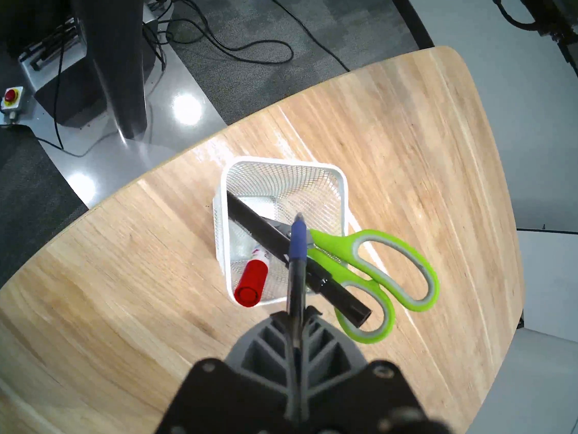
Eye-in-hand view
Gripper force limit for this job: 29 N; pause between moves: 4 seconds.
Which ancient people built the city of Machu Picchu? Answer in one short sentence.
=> The Inca built Machu Picchu.
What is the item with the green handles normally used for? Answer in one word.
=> Cutting
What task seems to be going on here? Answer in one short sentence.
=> The gripper seems to be putting a pen into a basket or taking it out.
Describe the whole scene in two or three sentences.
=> A white mesh basket sits on a light wooden table with green-handled scissors, a black marker and a red-capped marker in it. A dark gripper reaches in from the bottom, with a blue-tipped pen between its fingers. Beyond the table are a grey carpet, black cables and a shiny metal base.
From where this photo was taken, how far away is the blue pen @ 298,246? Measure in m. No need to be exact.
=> 0.15
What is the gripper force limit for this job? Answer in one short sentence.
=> The gripper force limit is 29 N.
